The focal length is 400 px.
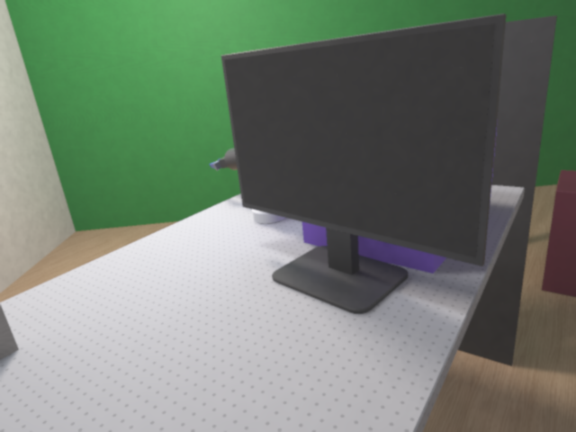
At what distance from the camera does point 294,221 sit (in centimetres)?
105.5

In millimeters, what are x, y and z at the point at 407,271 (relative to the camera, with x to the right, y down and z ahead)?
(221, 103, 741)

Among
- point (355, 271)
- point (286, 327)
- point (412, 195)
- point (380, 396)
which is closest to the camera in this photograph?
point (380, 396)

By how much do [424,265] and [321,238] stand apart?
0.231 meters

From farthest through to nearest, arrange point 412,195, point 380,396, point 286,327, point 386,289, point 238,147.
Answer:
1. point 238,147
2. point 386,289
3. point 286,327
4. point 412,195
5. point 380,396

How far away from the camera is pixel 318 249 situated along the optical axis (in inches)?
33.92

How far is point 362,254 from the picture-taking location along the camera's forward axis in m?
0.831

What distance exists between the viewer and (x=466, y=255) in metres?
0.566

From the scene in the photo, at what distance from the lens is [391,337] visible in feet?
1.927

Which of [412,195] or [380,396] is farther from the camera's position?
[412,195]

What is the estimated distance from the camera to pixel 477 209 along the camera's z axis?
1.755 ft

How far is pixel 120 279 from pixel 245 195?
0.316 meters

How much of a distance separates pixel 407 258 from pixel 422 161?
0.848 feet

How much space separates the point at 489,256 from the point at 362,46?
0.481 meters

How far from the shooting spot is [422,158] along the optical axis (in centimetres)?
56.6

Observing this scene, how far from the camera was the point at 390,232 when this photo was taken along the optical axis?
644mm

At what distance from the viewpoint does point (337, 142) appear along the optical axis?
2.163 ft

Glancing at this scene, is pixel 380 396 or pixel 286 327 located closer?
pixel 380 396

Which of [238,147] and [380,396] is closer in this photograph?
[380,396]

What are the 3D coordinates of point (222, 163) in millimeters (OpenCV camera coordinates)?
(-200, -162, 1228)

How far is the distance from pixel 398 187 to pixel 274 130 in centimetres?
26.8

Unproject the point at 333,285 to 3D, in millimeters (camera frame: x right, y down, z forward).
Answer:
(82, 125, 718)

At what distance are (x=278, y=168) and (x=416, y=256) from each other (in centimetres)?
31.0
